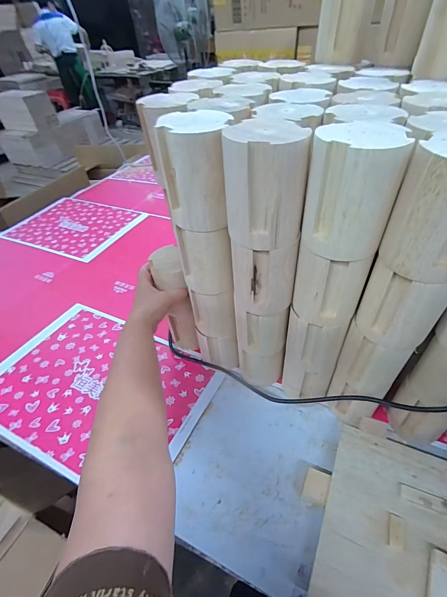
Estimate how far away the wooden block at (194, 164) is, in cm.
31.4
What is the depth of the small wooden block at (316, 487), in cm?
39.6
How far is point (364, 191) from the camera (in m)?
0.233
